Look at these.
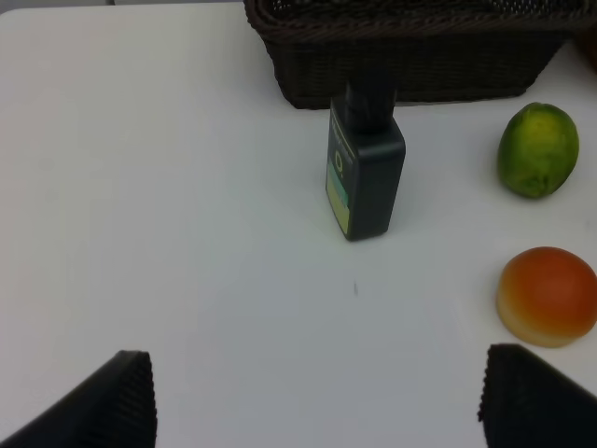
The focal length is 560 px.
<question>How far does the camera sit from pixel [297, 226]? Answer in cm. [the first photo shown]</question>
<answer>I'd say 44.5 cm.</answer>
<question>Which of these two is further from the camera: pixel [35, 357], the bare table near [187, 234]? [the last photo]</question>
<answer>The bare table near [187, 234] sits farther back.</answer>
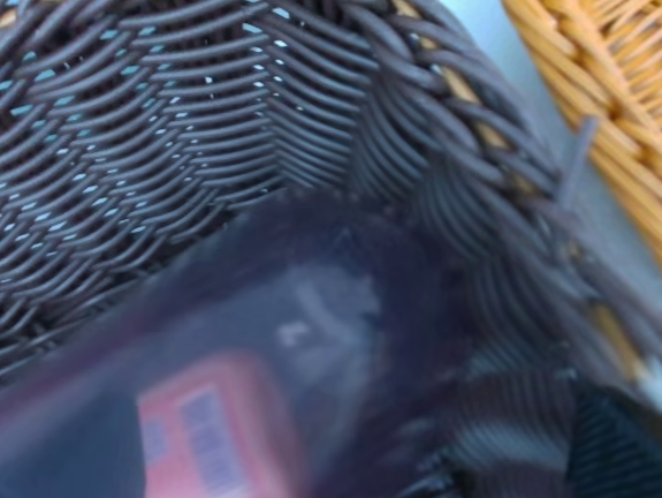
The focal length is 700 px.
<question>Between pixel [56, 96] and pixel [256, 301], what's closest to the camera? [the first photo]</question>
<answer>Pixel [256, 301] is closest.</answer>
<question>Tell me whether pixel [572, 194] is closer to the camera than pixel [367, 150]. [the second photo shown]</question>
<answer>yes</answer>
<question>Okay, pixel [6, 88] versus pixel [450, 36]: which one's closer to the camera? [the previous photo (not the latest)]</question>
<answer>Going with pixel [450, 36].</answer>
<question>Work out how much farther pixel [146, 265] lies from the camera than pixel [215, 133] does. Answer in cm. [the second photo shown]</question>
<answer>Looks like 3.2 cm.</answer>
